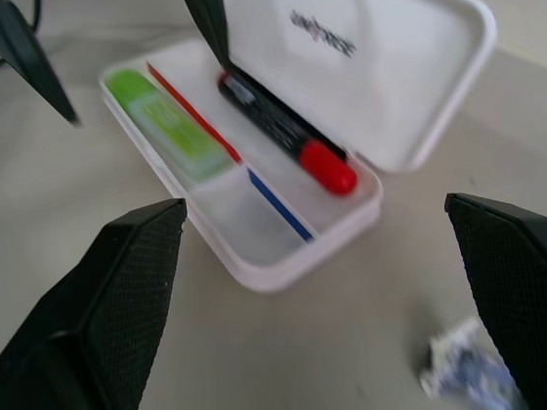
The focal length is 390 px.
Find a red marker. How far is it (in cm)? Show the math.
Pixel: (313, 155)
Endpoints: (277, 143), (295, 123)
Span in the image = sqrt((295 - 277)^2 + (143 - 123)^2) = 27 px
Physical span ≈ 1.6 cm
Depth = focal length * physical span / span in the image = 390 * 1.6 / 27 = 23.1 cm
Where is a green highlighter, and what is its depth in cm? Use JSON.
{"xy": [173, 131], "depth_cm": 23.3}
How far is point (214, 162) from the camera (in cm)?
22.0
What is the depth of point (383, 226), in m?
0.201
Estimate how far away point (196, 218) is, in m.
0.194
